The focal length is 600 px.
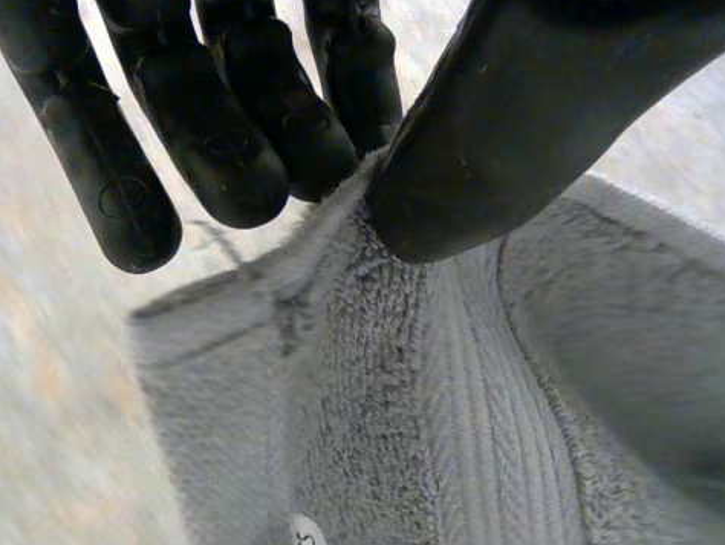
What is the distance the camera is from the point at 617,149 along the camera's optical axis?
797 millimetres

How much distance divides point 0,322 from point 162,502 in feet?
0.685

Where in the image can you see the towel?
(439, 469)

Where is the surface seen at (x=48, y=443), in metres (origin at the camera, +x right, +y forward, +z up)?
(-0.264, 0.487, -0.144)

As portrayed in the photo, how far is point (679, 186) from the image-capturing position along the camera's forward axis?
826mm

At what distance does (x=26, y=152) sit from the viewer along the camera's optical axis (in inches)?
20.53

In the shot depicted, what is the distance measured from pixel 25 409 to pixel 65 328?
2.90 inches

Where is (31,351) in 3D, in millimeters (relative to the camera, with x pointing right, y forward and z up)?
(-283, 494, -68)

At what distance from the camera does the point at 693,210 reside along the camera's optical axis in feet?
2.712

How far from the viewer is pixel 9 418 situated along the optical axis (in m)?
0.479

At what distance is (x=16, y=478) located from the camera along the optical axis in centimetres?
47.3

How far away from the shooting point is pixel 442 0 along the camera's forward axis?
2.442 feet

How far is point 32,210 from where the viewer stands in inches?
20.24
